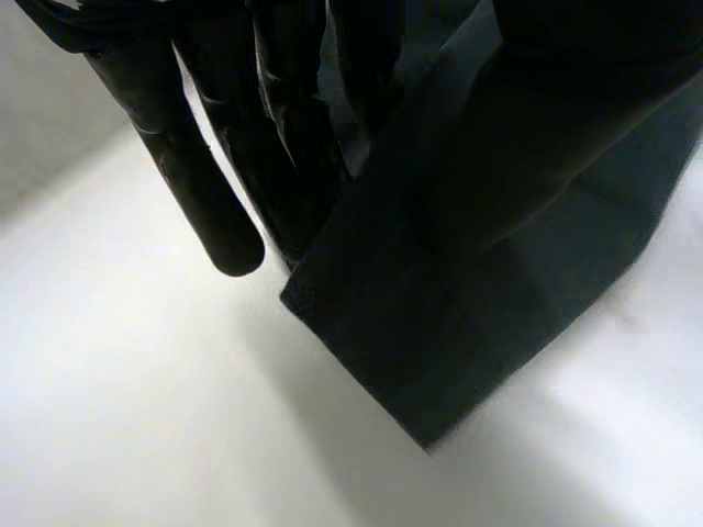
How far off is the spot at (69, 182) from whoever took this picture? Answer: 24.3 inches
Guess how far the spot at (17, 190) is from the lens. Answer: 23.1 inches
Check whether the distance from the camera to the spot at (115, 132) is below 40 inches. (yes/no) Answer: yes
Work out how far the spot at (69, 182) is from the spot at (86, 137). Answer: 2.7 inches
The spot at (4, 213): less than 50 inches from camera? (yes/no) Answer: yes
